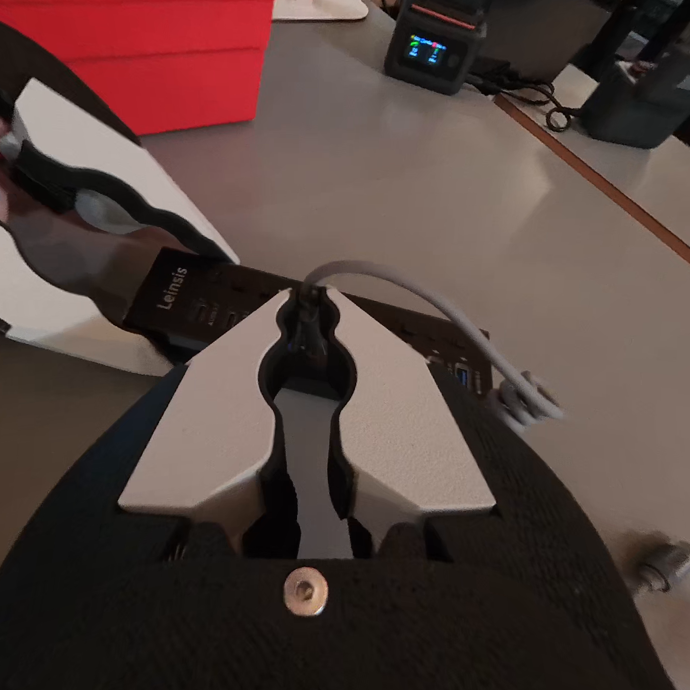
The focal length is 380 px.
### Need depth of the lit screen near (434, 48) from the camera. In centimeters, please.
Depth: 32.7 cm.

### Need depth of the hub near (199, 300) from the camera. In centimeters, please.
Depth: 16.5 cm.

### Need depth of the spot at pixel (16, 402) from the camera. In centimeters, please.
Depth: 14.7 cm.

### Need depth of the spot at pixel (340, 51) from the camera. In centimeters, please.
Depth: 35.6 cm.

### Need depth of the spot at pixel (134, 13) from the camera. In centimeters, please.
Depth: 17.5 cm.

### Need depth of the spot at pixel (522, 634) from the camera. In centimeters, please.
Depth: 5.0 cm.

